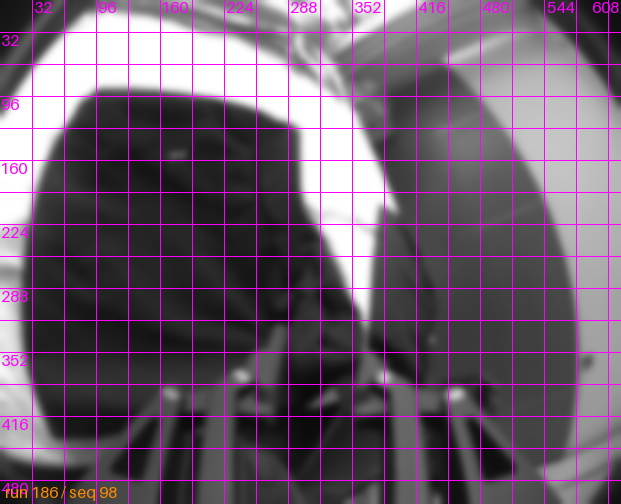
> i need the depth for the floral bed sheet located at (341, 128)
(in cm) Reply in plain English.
The floral bed sheet located at (341, 128) sits about 60.1 centimeters away.
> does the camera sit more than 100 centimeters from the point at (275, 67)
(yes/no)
no
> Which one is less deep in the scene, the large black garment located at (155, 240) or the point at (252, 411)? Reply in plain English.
Should be the point at (252, 411).
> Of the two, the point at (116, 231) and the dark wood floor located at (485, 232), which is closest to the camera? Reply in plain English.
The point at (116, 231).
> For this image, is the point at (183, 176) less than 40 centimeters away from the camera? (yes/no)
yes
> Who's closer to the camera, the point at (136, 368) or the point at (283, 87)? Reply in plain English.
The point at (136, 368), I think.
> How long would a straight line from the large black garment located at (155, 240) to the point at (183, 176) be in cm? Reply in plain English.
Roughly 6.7 centimeters in a straight line.
